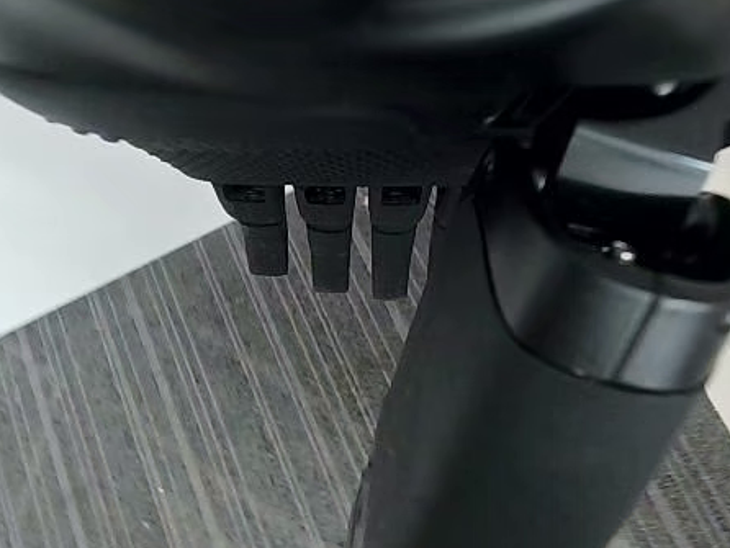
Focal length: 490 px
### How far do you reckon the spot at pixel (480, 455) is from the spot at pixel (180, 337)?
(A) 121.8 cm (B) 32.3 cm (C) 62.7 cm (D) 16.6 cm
(C)

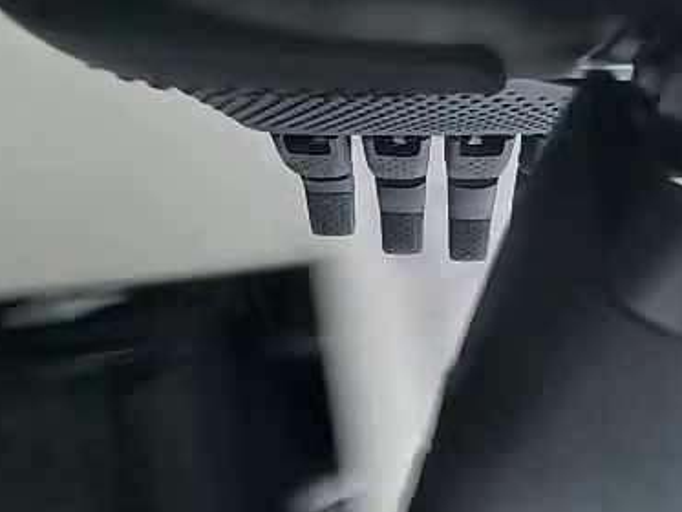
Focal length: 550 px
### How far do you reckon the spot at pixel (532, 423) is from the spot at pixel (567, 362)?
1.1 cm

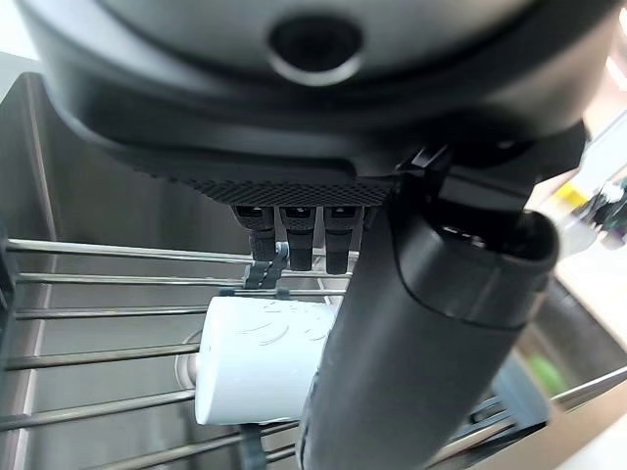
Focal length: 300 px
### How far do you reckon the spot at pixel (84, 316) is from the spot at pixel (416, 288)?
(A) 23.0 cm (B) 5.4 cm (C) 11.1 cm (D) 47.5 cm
(A)

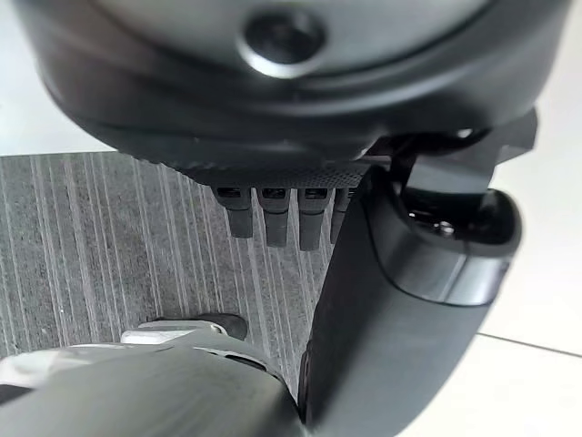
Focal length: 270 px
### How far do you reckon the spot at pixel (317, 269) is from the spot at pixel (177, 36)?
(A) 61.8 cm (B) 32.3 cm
(A)

